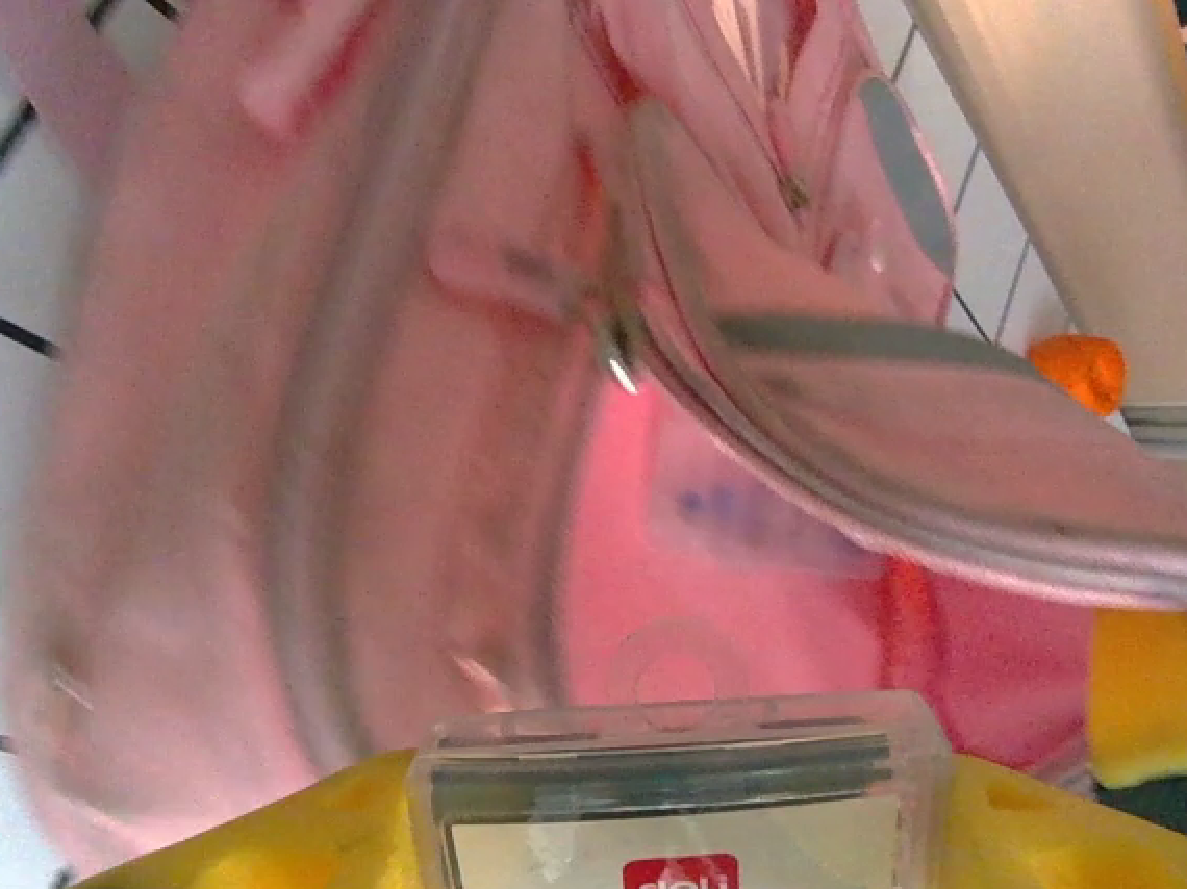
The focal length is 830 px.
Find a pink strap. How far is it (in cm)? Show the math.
Location: (71, 73)
Edges: (29, 98), (107, 46)
Size in pixels = √((107 − 29)² + (98 − 46)²) = 94 px
True size ≈ 2.5 cm
Depth = focal length × true size ÷ size in pixels = 830 × 2.5 ÷ 94 = 22.1 cm
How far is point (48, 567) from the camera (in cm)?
22.3
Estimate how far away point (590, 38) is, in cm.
30.1
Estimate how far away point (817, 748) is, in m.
0.075
